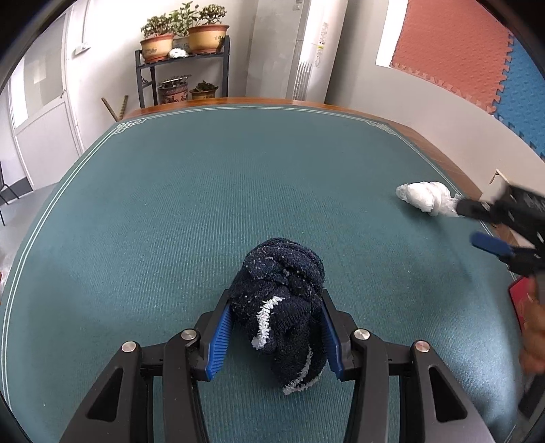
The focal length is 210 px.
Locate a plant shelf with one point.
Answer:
[184, 68]

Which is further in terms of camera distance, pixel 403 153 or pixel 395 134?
pixel 395 134

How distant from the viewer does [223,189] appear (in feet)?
0.66

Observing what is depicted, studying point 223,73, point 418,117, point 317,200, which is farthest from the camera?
point 223,73

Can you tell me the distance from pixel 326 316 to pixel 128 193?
0.751 feet

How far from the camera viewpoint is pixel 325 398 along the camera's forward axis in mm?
94

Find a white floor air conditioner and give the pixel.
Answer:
[313, 51]

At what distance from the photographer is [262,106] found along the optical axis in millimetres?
419

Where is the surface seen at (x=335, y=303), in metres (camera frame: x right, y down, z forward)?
(0.041, 0.044, 0.135)

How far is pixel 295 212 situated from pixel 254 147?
13.6 centimetres

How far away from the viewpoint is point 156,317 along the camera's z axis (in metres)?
0.11

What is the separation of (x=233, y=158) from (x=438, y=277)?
0.870 ft

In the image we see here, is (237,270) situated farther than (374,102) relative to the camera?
No

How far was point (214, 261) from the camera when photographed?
14.8 centimetres

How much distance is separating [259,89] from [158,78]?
791 mm

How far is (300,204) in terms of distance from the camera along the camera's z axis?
0.20 metres

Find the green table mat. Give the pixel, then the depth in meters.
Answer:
(204, 204), 0.184 meters

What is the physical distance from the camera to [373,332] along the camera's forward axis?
0.401 feet

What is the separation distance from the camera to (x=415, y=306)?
13.6 cm

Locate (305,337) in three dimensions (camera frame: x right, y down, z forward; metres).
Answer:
(0.014, 0.044, 0.087)
